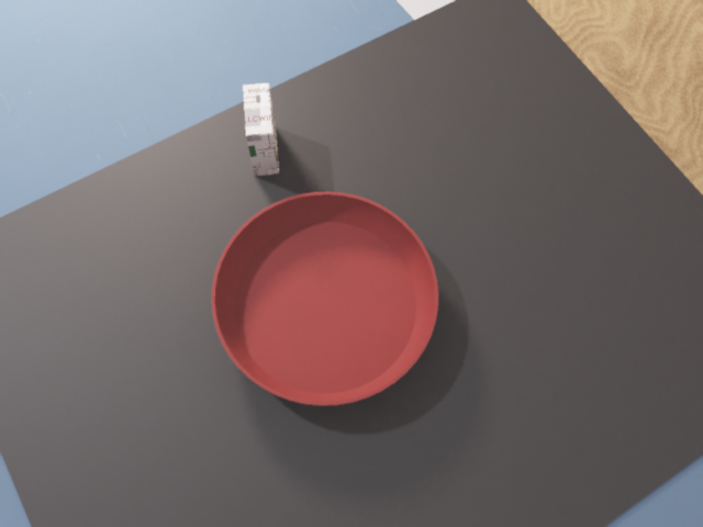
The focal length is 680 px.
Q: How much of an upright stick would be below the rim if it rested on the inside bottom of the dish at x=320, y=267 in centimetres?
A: 2.2 cm.
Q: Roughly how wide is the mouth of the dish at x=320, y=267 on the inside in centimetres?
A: 13.7 cm.
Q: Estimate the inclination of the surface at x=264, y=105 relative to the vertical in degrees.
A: 89°.
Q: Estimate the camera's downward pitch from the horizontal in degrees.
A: 67°.
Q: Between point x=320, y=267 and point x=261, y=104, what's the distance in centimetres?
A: 11.4 cm.
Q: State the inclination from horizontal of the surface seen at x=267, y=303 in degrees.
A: 0°.
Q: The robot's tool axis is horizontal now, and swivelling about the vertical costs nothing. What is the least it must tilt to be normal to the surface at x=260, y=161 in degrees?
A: 0°.
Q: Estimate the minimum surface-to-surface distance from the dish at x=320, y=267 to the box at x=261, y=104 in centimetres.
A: 3.5 cm.
